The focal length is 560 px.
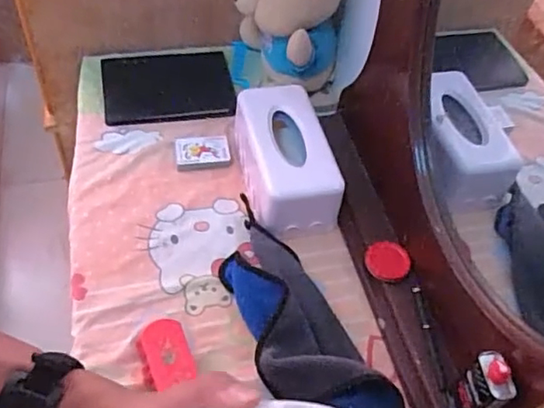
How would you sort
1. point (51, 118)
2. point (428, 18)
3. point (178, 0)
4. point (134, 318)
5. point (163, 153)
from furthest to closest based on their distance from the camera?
point (51, 118)
point (178, 0)
point (163, 153)
point (428, 18)
point (134, 318)

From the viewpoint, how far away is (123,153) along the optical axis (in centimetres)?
94.2

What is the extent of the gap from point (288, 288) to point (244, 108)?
0.31 metres

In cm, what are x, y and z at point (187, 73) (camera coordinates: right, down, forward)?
(-16.2, -25.0, 107.1)

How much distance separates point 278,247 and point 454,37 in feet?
2.33

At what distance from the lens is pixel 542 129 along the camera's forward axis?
1069 millimetres

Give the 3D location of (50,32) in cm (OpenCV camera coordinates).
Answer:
(-41.5, -32.0, 104.9)

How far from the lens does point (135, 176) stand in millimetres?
915

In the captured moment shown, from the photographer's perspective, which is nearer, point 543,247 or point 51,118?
point 543,247

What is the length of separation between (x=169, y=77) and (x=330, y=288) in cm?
51.5

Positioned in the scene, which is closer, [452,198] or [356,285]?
[356,285]

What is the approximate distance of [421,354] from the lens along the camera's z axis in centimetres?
73.0

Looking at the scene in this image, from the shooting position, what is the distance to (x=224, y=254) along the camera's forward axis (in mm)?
840

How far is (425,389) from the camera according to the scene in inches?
28.34

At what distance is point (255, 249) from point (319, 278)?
0.11 meters

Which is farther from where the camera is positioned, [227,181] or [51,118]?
[51,118]

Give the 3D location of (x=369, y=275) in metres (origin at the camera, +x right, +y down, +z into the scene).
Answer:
(0.143, 0.105, 0.821)

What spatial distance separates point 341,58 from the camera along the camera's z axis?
1054 mm

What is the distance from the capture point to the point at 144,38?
111.1cm

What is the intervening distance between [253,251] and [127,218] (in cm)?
20.1

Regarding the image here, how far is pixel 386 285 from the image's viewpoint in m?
0.81

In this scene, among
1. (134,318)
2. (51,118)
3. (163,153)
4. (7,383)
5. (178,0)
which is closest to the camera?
(7,383)

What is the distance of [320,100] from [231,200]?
0.32 meters
